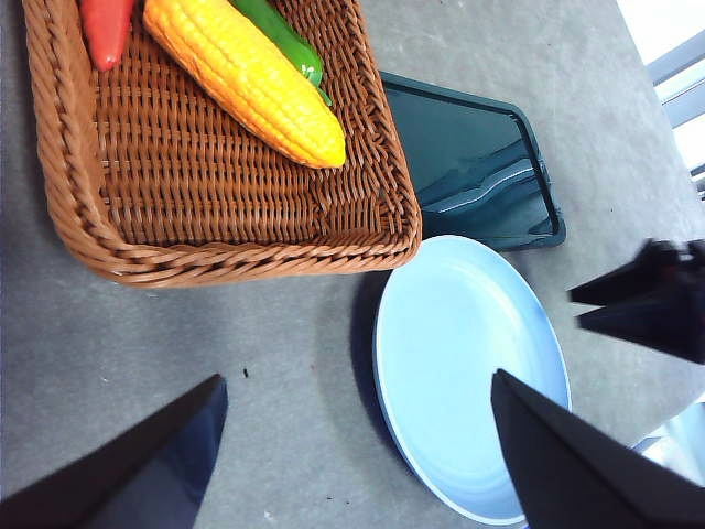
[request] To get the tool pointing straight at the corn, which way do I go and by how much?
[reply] 6.6 cm to the left; 7.3 cm up
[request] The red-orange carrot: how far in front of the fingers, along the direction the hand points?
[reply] about 18.1 cm
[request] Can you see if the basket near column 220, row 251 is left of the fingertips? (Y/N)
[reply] Y
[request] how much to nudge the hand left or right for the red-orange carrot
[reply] 13.2 cm to the left
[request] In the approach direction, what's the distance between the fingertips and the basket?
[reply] about 10.3 cm
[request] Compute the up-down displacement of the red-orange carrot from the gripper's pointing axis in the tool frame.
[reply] 9.5 cm up
